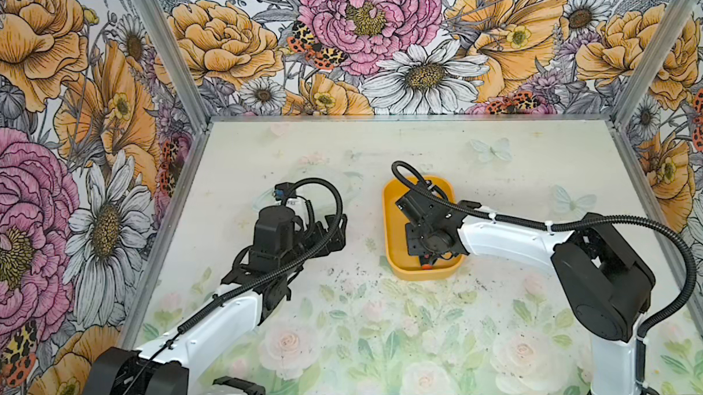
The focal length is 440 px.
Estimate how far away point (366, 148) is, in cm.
117.7
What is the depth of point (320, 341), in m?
0.855
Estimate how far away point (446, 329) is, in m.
0.870
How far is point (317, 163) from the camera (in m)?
1.140
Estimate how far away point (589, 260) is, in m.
0.513
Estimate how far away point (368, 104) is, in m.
1.249
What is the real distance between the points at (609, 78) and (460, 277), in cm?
68.9
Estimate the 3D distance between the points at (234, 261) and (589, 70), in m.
0.984
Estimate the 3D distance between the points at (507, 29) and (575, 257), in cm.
70.5
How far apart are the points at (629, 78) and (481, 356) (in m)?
0.830
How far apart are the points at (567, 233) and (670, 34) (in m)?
0.771
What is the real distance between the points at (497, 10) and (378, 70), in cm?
33.0
